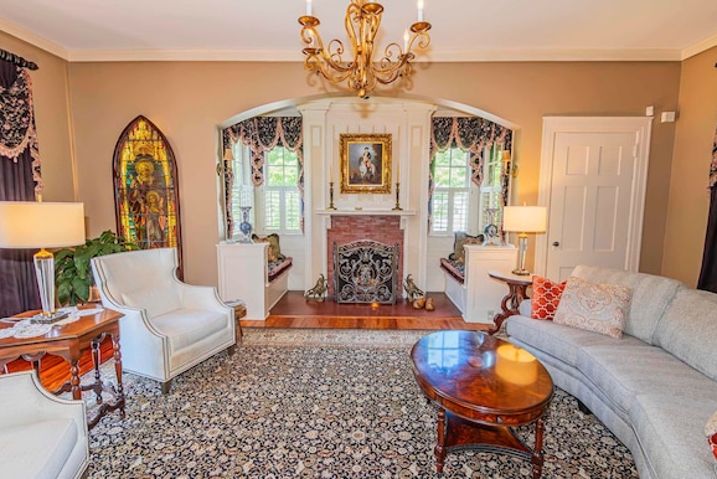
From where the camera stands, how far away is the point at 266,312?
4450 millimetres

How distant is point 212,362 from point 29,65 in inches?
125

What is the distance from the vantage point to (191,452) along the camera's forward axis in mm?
2088

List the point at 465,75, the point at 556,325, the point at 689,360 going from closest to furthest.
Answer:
the point at 689,360 → the point at 556,325 → the point at 465,75

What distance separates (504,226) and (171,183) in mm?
3726

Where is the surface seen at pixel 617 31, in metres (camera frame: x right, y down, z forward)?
(2.41, -1.94, 3.37)

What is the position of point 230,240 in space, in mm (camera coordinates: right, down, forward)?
(-1559, 9, 4431)

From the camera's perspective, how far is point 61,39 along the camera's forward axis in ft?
12.1

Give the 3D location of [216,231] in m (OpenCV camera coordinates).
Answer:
(-1.66, -0.09, 4.27)

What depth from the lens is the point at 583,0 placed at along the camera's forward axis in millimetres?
2853

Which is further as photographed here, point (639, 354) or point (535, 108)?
point (535, 108)

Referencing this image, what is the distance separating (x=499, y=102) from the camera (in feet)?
13.1

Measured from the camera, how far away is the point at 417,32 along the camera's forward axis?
1.84 m

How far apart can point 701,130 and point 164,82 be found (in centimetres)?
562

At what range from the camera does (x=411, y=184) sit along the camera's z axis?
17.8 ft

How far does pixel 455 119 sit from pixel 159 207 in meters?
4.20

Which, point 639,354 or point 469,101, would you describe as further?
point 469,101

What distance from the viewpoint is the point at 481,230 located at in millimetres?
5836

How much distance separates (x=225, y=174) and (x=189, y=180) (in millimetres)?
482

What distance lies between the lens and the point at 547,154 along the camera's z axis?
13.1 feet

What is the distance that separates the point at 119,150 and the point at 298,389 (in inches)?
133

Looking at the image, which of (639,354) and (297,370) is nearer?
(639,354)

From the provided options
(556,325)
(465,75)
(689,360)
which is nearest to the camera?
(689,360)
